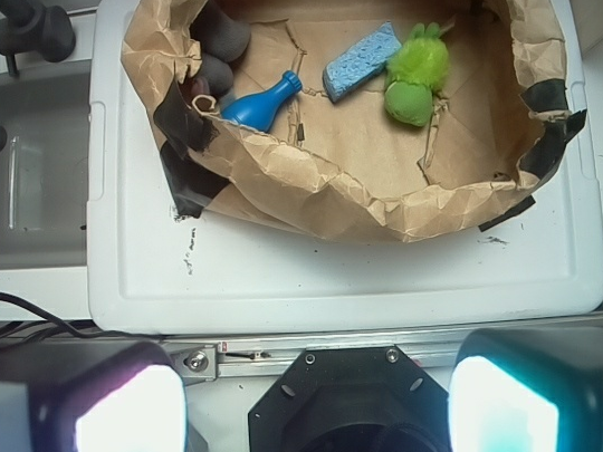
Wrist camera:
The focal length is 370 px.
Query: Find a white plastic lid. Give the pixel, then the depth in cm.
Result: 334,279, 28.2 cm
